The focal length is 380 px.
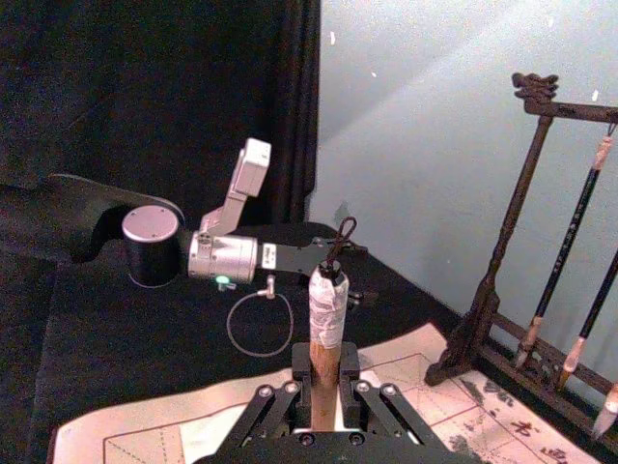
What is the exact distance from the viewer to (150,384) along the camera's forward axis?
0.432 metres

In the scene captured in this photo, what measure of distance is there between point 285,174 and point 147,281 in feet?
2.147

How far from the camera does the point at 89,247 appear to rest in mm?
419

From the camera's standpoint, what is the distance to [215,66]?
0.896m

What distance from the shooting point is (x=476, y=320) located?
1.516 feet

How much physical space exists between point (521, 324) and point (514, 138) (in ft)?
0.888

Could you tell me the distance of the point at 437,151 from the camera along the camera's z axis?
66.8 centimetres

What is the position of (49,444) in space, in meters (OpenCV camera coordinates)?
(-0.240, 0.198, 0.352)

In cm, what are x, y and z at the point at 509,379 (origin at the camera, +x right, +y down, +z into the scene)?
(26.9, 19.5, 50.1)

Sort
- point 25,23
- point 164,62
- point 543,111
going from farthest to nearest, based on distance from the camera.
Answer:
point 164,62 > point 25,23 > point 543,111

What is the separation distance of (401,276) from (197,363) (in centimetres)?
44.4

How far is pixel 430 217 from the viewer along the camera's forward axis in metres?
0.698

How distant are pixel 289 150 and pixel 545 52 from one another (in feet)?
2.094

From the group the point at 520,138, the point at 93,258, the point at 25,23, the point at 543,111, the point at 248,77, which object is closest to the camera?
the point at 543,111

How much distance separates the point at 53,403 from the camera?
395 millimetres

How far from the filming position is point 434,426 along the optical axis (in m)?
0.418

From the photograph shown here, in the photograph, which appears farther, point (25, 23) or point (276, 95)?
point (276, 95)

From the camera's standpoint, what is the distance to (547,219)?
51.0 cm

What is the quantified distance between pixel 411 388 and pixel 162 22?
0.857 meters

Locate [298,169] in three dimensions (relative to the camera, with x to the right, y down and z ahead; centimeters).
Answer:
(-2.2, -17.1, 104.2)

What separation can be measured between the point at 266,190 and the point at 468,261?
61.9 centimetres

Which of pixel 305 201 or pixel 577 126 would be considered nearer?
pixel 577 126

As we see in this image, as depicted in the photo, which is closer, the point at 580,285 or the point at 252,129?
the point at 580,285
